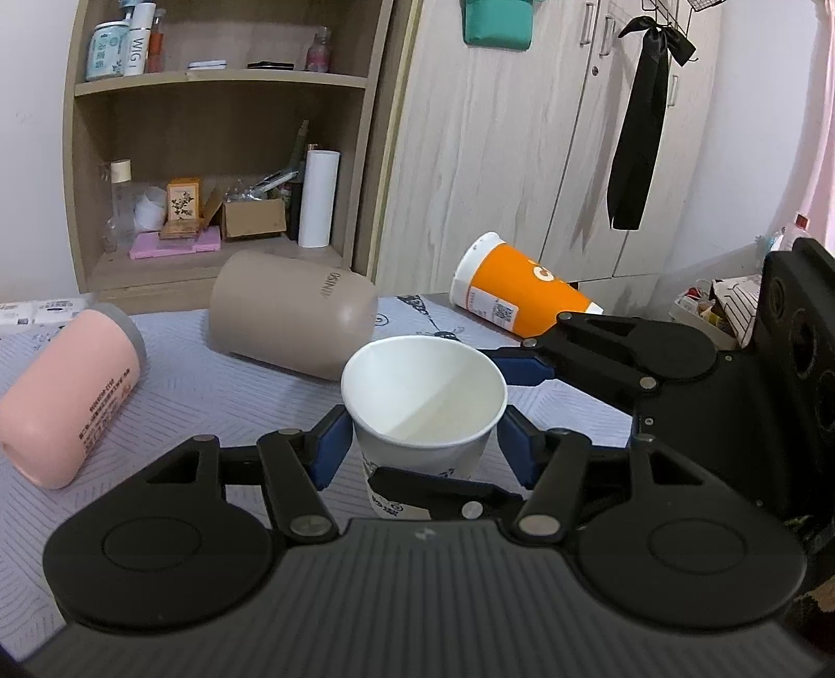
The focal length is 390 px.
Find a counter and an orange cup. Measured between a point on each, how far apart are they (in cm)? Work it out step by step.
Counter: at (219, 386), depth: about 23.5 cm
Orange cup: at (516, 291), depth: about 34.3 cm
Gap in the image plane: about 23.3 cm
Depth gap = 34.3 - 23.5 = 10.8 cm
Total distance = sqrt(gap in the image plane^2 + depth gap^2) = sqrt(23.3^2 + 10.8^2) = 25.7 cm
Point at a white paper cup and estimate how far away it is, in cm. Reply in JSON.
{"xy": [422, 401], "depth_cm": 16.2}
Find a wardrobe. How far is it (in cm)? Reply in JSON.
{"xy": [522, 131], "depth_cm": 61.7}
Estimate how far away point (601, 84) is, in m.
0.633
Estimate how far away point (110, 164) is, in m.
0.478
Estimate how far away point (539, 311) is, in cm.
33.7
